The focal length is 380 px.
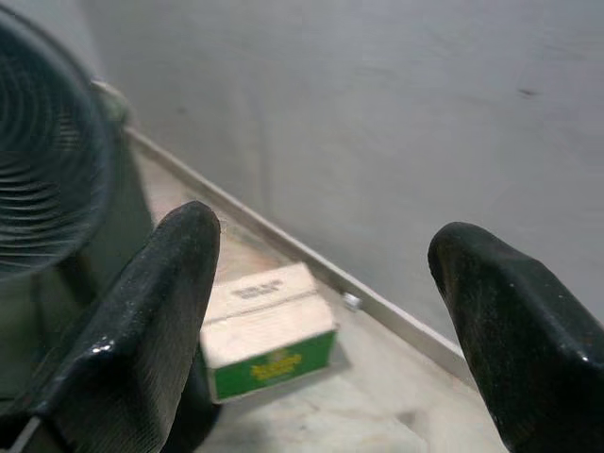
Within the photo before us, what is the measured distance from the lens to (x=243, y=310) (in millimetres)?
833

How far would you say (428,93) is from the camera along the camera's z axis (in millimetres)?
628

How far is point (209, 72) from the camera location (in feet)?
3.23

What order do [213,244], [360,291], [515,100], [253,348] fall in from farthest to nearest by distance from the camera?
1. [360,291]
2. [253,348]
3. [515,100]
4. [213,244]

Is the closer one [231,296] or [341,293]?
[231,296]

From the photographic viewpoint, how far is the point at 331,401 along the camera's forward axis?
868 millimetres

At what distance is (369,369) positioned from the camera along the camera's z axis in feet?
3.01

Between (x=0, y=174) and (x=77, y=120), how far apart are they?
0.08m

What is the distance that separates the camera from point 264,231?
119.8 cm

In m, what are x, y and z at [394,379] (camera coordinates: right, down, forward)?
(0.219, 0.367, 0.899)

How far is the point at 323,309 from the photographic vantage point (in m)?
0.84

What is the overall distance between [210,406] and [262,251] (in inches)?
19.08

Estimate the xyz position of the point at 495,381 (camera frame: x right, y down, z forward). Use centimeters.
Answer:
(3.6, 3.0, 7.2)

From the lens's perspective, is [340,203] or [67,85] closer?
[67,85]

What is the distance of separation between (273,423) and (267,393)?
0.07 m

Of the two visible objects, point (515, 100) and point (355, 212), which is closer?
point (515, 100)

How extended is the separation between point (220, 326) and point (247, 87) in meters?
0.56

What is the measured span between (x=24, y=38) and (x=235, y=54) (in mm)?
633

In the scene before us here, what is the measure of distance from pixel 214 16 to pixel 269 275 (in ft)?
1.99

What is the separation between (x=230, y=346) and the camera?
0.77 metres

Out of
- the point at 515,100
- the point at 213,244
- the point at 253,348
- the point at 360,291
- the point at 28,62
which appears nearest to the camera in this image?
the point at 213,244

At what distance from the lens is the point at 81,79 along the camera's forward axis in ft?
1.09

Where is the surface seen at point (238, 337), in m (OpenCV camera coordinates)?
(-0.132, 0.234, 0.789)
